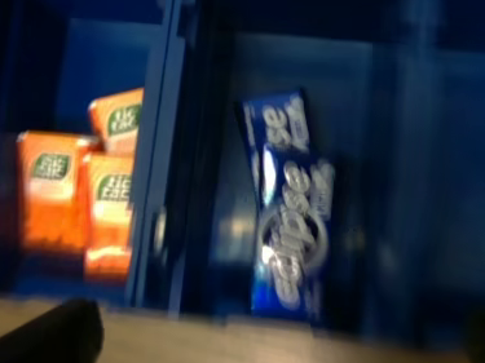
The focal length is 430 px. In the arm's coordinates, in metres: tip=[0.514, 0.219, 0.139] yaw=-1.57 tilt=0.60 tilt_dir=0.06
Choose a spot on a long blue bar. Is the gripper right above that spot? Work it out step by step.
Long blue bar: pixel (292, 208)
Going straight down, the gripper lands at: (298, 260)
Error right in the image ≈ -0.003 m
Error up in the image ≈ 0.023 m
Image right, in the arm's axes = (cos(yaw), sin(yaw)) = (cos(-1.57), sin(-1.57)) = (0.001, -1.000)
Image up, in the arm's axes = (-sin(yaw), cos(yaw)) = (1.000, 0.001)
Move = error right × image right + error up × image up = -0.003 × (0.001, -1.000) + 0.023 × (1.000, 0.001) = (0.023, 0.003) m
Goal = tip + move = (0.514, 0.219) + (0.023, 0.003) = (0.537, 0.222) m
Distance to move = √(0.023² + 0.003²) = 0.023 m
Lined up (within 0.02 m)? 0.023 ≥ 0.02, so no
